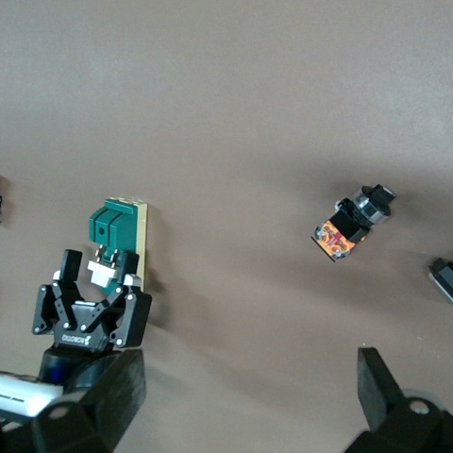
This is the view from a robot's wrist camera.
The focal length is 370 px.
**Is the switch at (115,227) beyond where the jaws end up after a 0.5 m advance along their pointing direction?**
no

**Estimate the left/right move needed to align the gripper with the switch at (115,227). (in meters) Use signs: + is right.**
-0.162

